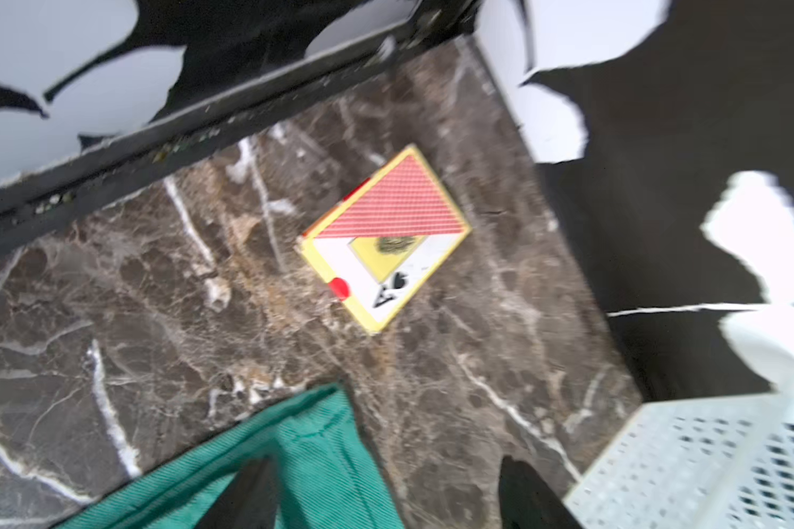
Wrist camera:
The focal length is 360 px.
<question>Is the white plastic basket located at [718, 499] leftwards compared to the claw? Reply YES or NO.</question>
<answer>NO</answer>
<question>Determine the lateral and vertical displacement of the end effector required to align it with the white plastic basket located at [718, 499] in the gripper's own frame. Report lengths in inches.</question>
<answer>It's 6.6 in to the right and 3.7 in down in the gripper's frame.</answer>
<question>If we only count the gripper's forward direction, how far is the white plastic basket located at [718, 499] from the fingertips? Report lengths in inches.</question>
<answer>Looks like 2.1 in.</answer>
